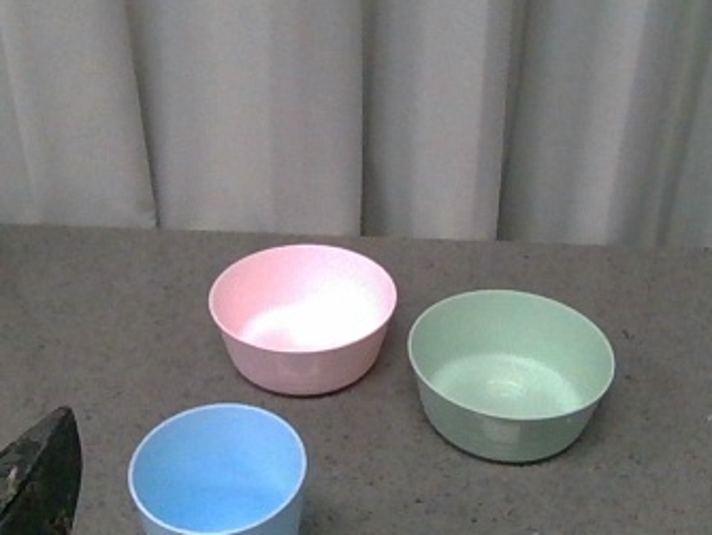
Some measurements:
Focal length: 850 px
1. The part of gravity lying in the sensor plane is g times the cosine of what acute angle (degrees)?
32
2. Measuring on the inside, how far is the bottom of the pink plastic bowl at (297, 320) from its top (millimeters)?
42
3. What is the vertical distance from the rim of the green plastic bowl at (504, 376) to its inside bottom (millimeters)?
42
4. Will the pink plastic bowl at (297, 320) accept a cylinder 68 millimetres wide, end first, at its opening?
yes
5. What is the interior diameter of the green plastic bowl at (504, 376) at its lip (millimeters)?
115
